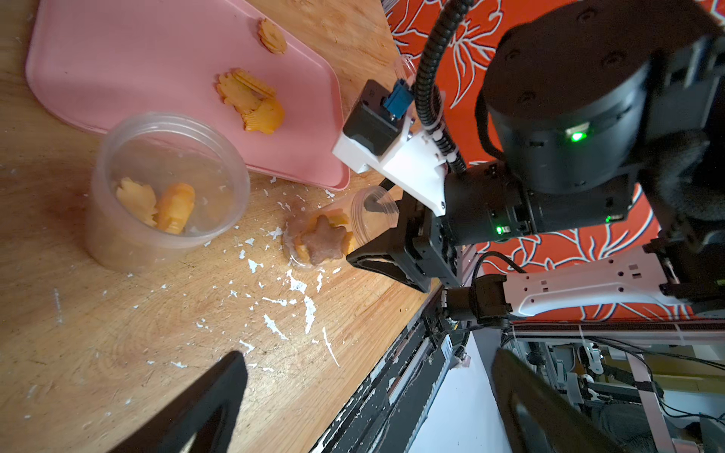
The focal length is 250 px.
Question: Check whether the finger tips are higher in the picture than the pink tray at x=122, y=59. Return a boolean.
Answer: false

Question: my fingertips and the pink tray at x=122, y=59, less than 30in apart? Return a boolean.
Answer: true

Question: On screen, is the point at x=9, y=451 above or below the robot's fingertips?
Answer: below

